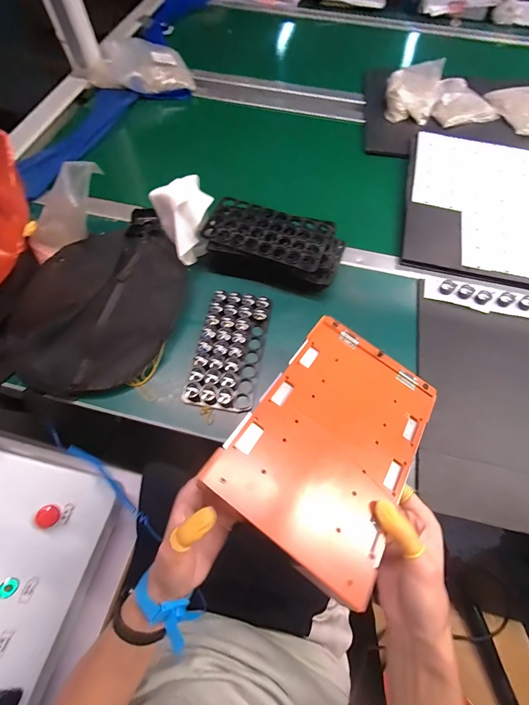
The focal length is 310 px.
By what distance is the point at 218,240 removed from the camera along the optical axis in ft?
1.624

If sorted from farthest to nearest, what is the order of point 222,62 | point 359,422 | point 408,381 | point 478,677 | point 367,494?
point 222,62
point 478,677
point 408,381
point 359,422
point 367,494

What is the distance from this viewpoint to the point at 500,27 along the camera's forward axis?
962 millimetres

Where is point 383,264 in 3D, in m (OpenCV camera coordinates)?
(0.216, -0.160, 0.565)

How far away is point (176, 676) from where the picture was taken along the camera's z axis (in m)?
0.374

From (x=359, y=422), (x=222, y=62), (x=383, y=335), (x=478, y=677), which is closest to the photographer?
(x=359, y=422)

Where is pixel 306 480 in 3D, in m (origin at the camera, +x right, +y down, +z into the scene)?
(0.039, 0.118, 0.287)

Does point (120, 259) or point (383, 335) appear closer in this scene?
point (120, 259)

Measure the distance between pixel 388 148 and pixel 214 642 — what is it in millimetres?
933

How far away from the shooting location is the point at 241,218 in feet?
1.685

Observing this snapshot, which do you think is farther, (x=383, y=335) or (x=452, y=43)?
(x=452, y=43)

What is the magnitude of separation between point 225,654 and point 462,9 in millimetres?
1630

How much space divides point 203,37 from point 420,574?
137.7cm

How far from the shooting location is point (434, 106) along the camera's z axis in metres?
0.709

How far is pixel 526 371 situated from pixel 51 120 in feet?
3.835

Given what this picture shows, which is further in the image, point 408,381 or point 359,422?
point 408,381

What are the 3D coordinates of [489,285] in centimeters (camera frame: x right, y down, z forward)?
(37.7, -11.3, 52.3)

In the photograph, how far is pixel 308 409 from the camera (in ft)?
1.067

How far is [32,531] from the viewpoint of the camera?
42.9 centimetres

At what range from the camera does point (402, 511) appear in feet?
1.048

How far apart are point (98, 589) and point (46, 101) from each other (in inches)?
41.50

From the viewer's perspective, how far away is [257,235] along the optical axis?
0.502 m

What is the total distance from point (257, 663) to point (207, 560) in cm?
21.1
